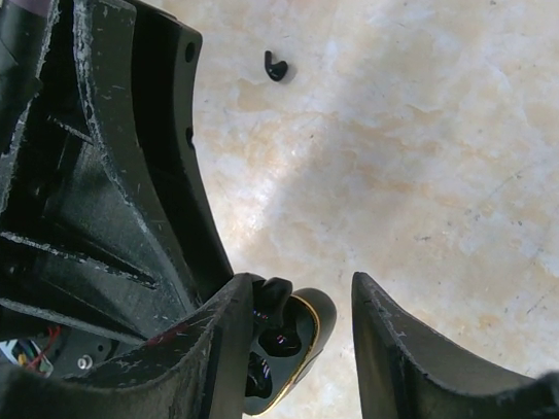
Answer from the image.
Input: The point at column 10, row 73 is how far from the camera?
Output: around 12.1 cm
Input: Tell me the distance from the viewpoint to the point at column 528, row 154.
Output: around 29.4 cm
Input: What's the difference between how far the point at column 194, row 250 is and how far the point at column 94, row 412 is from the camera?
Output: around 12.7 cm
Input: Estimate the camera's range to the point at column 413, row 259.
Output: around 32.2 cm
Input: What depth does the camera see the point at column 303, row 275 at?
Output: around 35.9 cm
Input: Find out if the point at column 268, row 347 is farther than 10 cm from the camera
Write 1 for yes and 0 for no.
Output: 1
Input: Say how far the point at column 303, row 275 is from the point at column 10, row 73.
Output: around 26.9 cm
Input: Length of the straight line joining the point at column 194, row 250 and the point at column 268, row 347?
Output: around 4.6 cm
